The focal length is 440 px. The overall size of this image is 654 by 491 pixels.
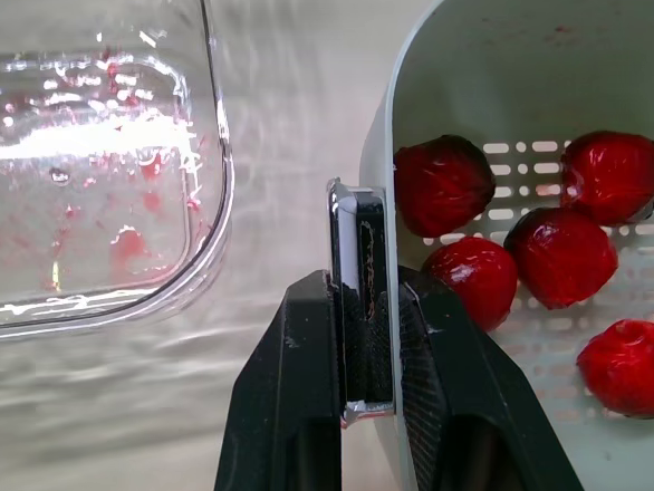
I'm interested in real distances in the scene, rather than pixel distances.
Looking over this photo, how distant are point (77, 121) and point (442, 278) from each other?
16.5cm

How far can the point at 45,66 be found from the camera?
18.6 centimetres

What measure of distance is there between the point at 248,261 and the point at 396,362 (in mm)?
115

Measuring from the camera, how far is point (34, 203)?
17.6 cm

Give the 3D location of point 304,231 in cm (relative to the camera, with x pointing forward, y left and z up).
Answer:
(18.3, 1.0, 0.6)

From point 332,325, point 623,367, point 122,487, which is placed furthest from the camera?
point 122,487

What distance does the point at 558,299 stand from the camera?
0.418ft

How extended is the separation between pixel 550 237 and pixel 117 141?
17.0cm

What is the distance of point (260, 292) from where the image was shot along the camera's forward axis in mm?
176

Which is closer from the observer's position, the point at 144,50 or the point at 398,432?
the point at 398,432

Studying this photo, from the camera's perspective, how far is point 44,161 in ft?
0.591

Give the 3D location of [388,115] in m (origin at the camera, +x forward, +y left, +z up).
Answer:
(0.078, -0.011, 0.023)

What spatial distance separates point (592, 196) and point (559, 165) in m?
0.017

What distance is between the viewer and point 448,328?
67 mm

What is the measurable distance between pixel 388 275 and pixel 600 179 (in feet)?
0.283

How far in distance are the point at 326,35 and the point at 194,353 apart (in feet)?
0.508

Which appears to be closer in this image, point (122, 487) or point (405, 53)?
point (405, 53)

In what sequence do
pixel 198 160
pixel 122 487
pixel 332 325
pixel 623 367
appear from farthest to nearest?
pixel 198 160 → pixel 122 487 → pixel 623 367 → pixel 332 325

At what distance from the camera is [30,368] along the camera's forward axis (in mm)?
162

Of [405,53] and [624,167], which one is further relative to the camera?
[624,167]

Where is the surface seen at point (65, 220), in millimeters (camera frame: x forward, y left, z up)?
(177, 107, 10)

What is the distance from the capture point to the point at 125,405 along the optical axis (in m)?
0.163

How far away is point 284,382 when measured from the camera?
6.1 centimetres
